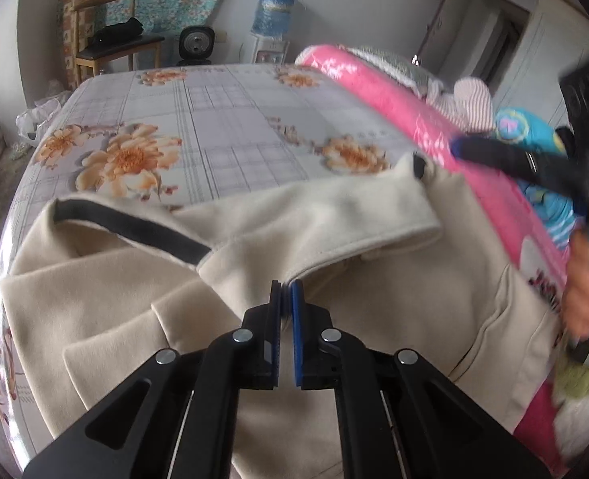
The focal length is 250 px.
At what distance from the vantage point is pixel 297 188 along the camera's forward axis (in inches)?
8.20

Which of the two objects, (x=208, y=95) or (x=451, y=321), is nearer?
(x=451, y=321)

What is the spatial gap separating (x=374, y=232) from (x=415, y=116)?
1.336 ft

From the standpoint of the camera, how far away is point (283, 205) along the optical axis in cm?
19.2

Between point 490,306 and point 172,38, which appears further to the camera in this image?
point 172,38

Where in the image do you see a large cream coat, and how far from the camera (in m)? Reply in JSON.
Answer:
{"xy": [133, 293], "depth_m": 0.124}

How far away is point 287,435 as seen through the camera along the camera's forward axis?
102mm

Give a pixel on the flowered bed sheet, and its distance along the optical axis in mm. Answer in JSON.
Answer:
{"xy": [225, 112], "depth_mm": 298}

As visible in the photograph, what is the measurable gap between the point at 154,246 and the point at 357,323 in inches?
5.46

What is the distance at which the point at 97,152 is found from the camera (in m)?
0.198

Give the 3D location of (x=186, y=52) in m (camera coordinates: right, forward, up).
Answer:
(-0.702, 1.165, 1.215)

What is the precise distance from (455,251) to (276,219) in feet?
0.616

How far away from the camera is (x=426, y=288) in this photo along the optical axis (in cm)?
18.5

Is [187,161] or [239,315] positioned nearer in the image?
[239,315]

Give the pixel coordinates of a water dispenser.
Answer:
[271, 32]

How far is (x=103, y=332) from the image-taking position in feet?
0.344

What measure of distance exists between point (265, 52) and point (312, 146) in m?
1.619

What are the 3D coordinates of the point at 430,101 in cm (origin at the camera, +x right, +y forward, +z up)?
(38.4, 53.9, 37.8)

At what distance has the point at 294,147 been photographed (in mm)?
282

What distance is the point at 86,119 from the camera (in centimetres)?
22.3

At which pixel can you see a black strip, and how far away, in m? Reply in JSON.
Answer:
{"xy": [133, 225], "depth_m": 0.126}
